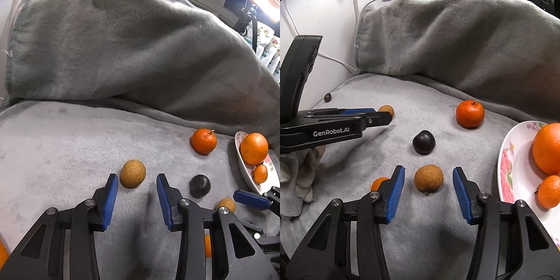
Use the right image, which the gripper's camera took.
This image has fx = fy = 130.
Query: the depth at the spot at (452, 32)?
Result: In this image, the depth of the spot at (452, 32) is roughly 5.7 inches.
Query: What's the camera's distance to the spot at (374, 72)?
Result: The spot at (374, 72) is at a depth of 12.5 inches.
Query: Which object, the spot at (505, 135) or the spot at (428, 185), has more distance to the camera?
Result: Comparing how far the spot at (505, 135) and the spot at (428, 185) are from the camera, the farther is the spot at (505, 135).
Query: Check: the spot at (499, 134) nearer than 8 inches to camera?
Result: yes
Query: Is the spot at (341, 94) at less than 30 inches from the camera?
Result: yes
Query: Tell me the distance from the viewpoint to the floral white plate seen at (521, 189).
Result: The distance from the camera to the floral white plate seen at (521, 189) is 4.2 inches.
